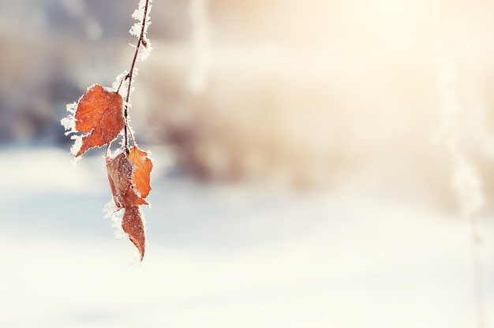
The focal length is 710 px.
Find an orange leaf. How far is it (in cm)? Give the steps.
Location: (99, 117)
Edge pixels: (80, 155), (106, 90)
Apparent size = √((106 - 80)² + (155 - 90)²) = 70 px
Actual size ≈ 4.5 cm
Depth = focal length · actual size / apparent size = 710 · 4.5 / 70 = 45.6 cm
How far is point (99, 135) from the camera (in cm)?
45.5
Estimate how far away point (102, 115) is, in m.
0.451
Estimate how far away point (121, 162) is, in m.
0.465
